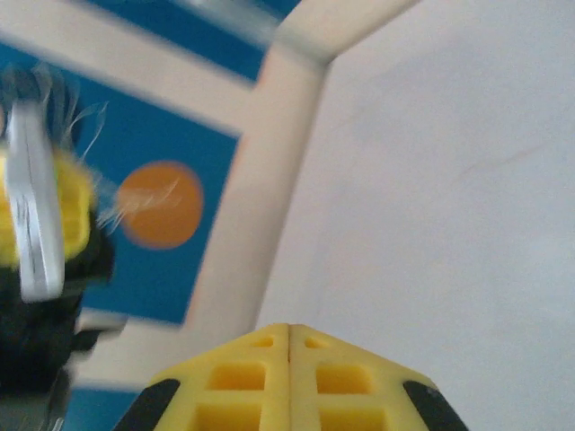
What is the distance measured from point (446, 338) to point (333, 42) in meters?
0.642

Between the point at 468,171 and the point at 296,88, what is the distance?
1.699 ft

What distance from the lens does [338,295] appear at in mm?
502

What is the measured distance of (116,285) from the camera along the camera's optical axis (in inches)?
25.54

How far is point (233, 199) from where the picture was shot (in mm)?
741

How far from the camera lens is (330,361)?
71 mm

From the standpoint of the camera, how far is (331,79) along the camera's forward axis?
0.736m

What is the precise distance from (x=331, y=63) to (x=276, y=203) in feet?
1.075

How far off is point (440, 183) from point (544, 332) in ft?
0.601

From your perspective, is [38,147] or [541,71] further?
[541,71]

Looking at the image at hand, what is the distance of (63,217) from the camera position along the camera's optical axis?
21.8cm

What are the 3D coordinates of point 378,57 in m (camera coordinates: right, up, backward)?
(0.158, 0.268, -0.598)

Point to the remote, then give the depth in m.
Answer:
(31, 211), 0.195 m

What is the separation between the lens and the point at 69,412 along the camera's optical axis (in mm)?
622

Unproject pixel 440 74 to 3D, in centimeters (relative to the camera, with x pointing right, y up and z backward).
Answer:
(19.9, 18.2, -45.1)

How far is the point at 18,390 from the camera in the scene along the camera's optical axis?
0.911 ft

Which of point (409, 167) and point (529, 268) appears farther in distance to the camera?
point (409, 167)

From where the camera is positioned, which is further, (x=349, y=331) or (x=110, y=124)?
(x=110, y=124)
